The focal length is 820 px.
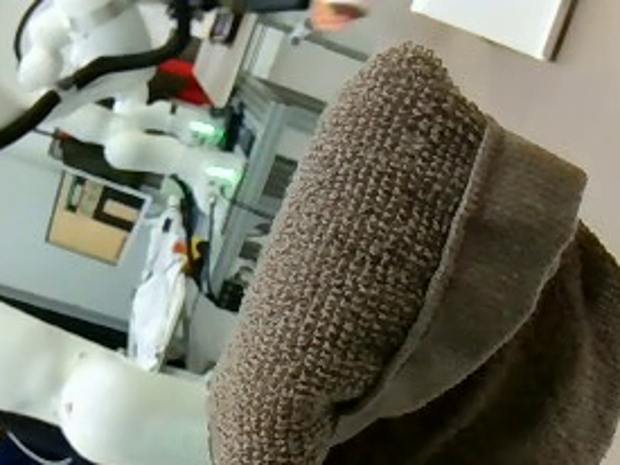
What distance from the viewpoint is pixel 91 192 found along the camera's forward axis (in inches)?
118.06

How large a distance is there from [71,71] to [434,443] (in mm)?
964

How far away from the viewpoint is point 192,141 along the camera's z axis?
8.072ft

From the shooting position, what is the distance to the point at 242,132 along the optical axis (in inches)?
97.91

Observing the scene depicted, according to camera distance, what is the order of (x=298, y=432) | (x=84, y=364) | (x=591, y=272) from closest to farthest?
1. (x=298, y=432)
2. (x=591, y=272)
3. (x=84, y=364)

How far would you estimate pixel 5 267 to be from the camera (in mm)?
5164

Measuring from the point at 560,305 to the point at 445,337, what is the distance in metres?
0.040

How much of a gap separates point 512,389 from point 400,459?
0.025 metres

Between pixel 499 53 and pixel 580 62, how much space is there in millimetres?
141

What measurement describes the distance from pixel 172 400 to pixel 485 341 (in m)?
0.747

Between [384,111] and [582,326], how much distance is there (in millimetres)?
64

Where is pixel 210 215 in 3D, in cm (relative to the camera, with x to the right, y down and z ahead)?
(-28.3, -4.9, 235.4)

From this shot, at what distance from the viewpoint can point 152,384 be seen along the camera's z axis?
828 millimetres

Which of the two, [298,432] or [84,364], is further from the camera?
[84,364]

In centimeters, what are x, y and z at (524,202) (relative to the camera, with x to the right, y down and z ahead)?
(3.2, -0.5, 11.9)

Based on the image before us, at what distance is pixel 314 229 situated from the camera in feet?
0.374

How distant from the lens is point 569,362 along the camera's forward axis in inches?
5.85

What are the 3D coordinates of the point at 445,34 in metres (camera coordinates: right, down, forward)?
(0.140, -0.201, 0.821)

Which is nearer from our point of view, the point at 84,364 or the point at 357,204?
the point at 357,204

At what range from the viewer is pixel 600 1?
1.798 feet

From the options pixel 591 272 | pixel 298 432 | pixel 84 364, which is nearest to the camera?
pixel 298 432

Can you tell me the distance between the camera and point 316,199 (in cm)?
11.5
